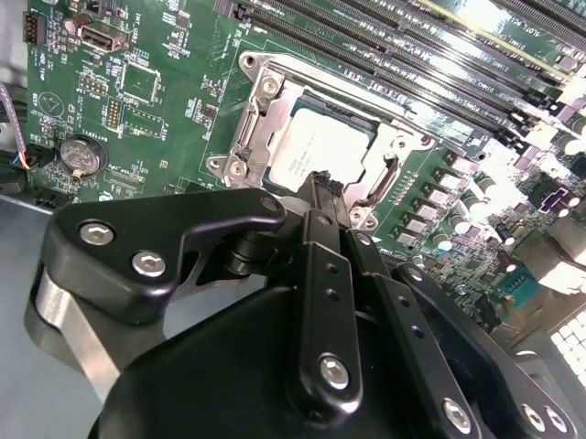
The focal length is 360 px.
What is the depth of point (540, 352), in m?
0.208
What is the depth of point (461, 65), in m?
0.160
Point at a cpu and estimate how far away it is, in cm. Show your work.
Position in the image: (316, 147)
Endpoints: (278, 140), (361, 172)
Span in the image = sqrt((361 - 278)**2 + (172 - 140)**2) = 89 px
True span ~ 4.5 cm
Depth = focal length * true span / span in the image = 360 * 4.5 / 89 = 18.2 cm
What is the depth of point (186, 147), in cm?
18.9
